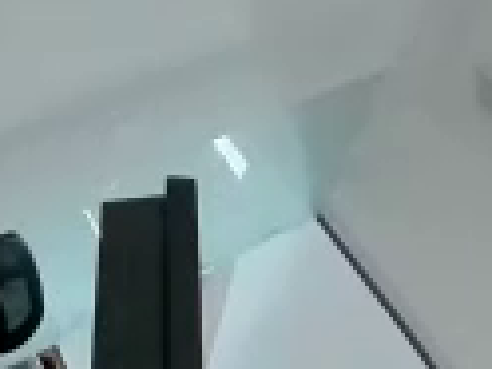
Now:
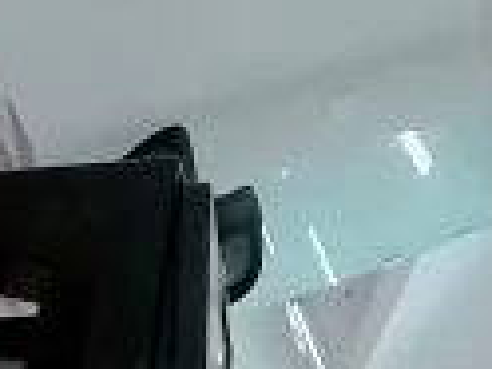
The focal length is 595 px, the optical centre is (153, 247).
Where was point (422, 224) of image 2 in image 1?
[237, 226]
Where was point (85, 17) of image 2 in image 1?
out of view
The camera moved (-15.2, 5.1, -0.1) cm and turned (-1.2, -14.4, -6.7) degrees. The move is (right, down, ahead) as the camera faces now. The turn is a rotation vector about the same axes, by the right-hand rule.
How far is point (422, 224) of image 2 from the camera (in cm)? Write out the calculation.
Same point in image 1: (237, 226)
Lens distortion: too large to triangulate
Depth ≈ 207.1 cm
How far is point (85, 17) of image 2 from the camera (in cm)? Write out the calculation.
Same point in image 1: out of view, so can't triangulate
Depth ≈ 110.9 cm
